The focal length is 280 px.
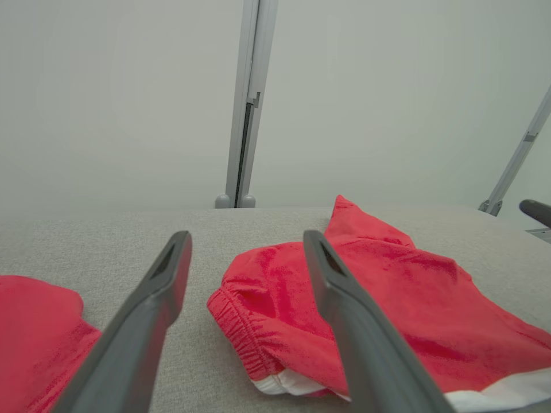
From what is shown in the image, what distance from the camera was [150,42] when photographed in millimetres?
532

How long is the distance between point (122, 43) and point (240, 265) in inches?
20.97

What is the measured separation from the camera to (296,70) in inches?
25.96

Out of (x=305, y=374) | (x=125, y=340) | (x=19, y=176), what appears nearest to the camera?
(x=125, y=340)

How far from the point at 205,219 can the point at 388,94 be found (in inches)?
24.88

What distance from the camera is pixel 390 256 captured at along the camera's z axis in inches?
10.33

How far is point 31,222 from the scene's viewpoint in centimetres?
30.7

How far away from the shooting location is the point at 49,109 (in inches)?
20.24

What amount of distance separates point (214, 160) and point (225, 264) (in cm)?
45.4

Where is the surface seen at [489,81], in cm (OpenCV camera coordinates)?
(61.9, -36.4, 85.8)

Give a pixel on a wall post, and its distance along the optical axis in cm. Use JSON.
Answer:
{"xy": [540, 115], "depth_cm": 97.8}

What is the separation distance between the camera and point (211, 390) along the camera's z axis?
0.171 meters

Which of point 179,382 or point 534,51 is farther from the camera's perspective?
point 534,51

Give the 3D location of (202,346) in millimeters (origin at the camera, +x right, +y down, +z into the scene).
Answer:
(-52, 101, 196)

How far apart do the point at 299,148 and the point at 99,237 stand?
558 millimetres

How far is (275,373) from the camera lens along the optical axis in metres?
0.158

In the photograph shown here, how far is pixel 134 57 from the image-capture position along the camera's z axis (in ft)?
1.746
